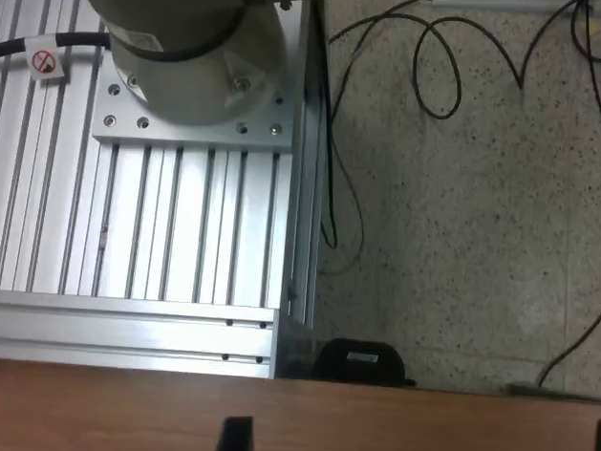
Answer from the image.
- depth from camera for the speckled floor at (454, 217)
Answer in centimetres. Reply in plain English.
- The speckled floor at (454, 217) sits about 130.7 cm away.
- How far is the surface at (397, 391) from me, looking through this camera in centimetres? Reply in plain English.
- Somewhere near 54.2 cm.
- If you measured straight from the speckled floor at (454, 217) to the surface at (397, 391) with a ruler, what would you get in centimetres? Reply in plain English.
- roughly 82.4 cm
